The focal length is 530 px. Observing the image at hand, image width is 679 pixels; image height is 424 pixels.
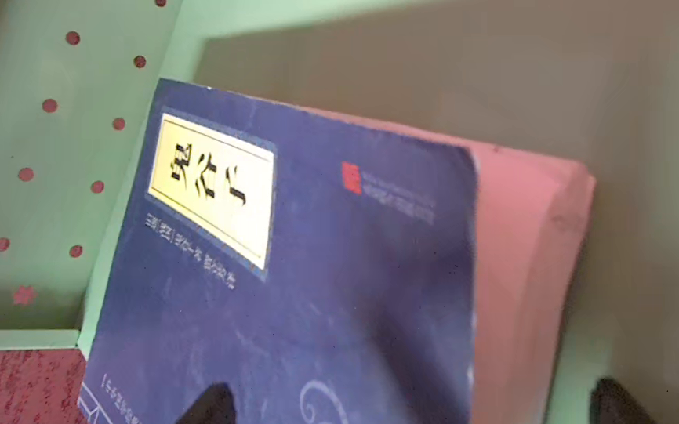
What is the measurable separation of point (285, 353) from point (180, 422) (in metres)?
0.042

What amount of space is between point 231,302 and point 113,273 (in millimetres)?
86

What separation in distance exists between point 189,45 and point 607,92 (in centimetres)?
20.6

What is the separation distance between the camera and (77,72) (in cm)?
25.3

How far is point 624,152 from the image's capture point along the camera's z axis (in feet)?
0.336

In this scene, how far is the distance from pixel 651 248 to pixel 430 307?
0.146 feet

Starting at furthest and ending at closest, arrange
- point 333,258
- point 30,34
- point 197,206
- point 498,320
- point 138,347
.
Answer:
point 30,34 > point 138,347 > point 197,206 > point 333,258 > point 498,320

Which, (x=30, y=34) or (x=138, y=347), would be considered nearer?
(x=138, y=347)

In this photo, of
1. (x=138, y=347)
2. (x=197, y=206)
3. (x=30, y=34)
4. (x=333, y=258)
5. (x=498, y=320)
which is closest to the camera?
(x=498, y=320)

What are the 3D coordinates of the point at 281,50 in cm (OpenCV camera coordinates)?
(-2.1, -5.8, 19.9)

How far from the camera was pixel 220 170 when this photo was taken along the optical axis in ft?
0.527

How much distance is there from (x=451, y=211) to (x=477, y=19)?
65 millimetres

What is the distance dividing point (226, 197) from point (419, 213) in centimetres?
7.6

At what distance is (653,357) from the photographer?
94mm

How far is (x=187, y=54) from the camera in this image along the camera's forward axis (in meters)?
0.258

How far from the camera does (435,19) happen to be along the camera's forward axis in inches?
5.64

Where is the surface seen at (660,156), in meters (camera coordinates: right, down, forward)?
(0.063, -0.010, 0.097)

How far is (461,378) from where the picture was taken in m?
0.091

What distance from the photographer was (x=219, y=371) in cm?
15.5

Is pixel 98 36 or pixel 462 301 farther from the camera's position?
pixel 98 36

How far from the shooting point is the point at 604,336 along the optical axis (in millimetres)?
101

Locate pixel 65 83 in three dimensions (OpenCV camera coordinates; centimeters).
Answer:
(-12.3, -5.7, 25.2)

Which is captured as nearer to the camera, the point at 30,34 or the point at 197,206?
the point at 197,206
